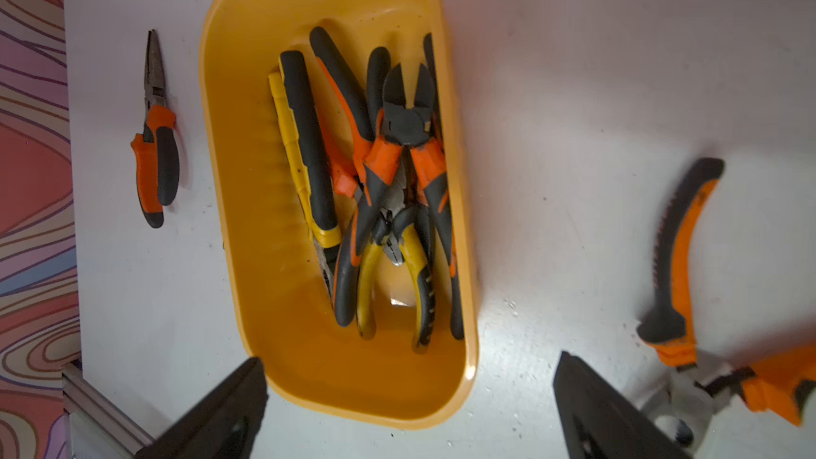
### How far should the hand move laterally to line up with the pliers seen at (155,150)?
Left: 27.6 cm

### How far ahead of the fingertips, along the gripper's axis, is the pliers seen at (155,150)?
24.8 cm

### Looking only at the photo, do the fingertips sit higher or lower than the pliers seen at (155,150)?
Lower

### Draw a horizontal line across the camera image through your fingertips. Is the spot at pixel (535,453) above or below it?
Below

